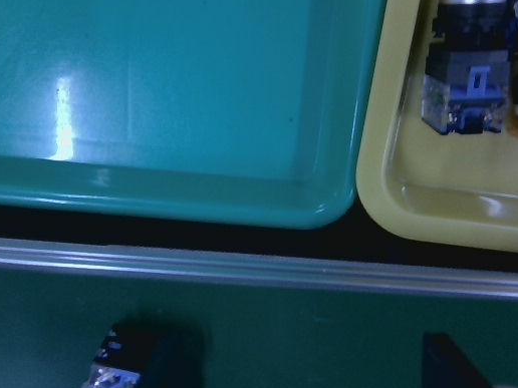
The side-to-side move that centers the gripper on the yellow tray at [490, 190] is 11.5cm to the right.
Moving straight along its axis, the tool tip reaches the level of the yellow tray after 11.1cm.
